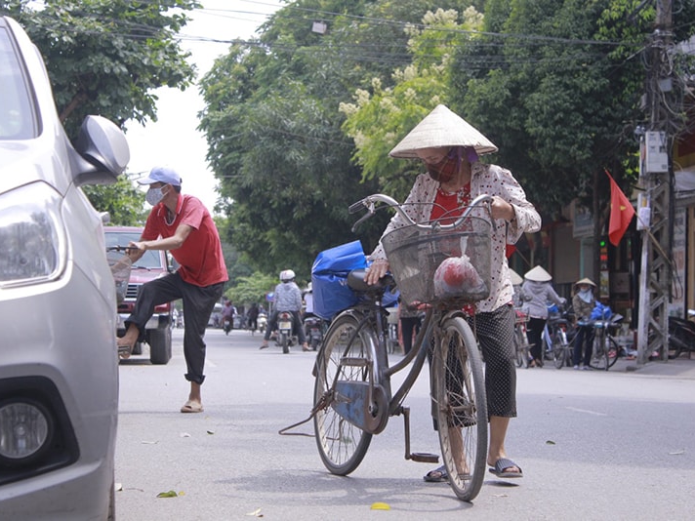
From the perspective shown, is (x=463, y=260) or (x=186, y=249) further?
(x=186, y=249)

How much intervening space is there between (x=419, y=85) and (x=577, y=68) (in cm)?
652

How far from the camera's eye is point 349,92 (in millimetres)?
36723

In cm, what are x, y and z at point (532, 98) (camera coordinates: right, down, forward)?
(374, -329, 2413)

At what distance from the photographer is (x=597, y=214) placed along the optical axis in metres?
26.0

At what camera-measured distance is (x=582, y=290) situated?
22012mm

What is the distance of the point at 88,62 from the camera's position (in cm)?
2275

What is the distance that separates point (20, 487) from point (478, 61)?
24.5 m

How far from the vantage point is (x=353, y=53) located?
3663cm

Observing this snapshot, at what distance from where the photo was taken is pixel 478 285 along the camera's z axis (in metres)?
5.01

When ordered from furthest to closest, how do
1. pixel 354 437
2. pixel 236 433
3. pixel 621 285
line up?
pixel 621 285
pixel 236 433
pixel 354 437

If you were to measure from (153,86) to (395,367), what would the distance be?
1963 centimetres

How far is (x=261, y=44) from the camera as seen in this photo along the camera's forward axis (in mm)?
41995

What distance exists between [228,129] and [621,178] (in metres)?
22.2

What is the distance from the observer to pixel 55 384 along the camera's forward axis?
2878mm

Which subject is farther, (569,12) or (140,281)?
(569,12)

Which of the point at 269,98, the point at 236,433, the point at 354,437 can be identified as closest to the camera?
the point at 354,437

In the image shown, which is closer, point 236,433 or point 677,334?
point 236,433

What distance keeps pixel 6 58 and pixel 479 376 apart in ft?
7.40

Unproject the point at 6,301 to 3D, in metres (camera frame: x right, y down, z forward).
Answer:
(-0.81, 0.10, 2.83)

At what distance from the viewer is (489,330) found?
5634 mm

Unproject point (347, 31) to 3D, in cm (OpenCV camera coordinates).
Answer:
(1, -713, 3707)

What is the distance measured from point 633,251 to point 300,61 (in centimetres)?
1855
